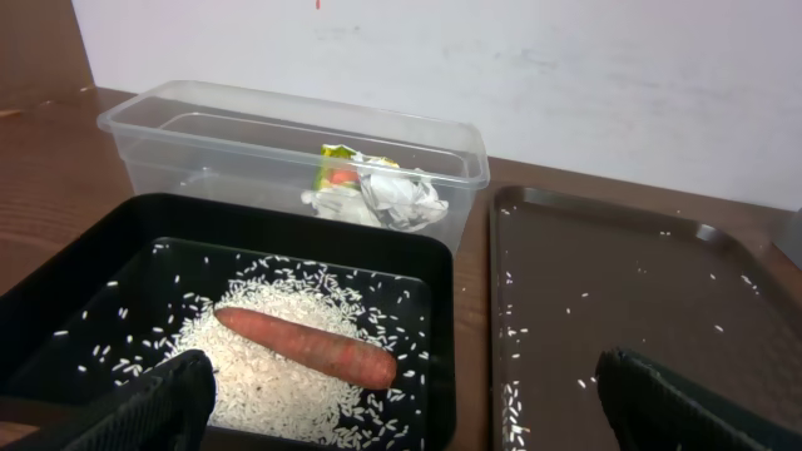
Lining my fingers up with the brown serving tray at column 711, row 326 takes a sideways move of 10.8 inches right.
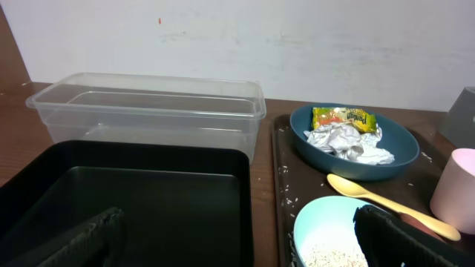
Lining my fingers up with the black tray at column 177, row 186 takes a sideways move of 3.3 inches left.
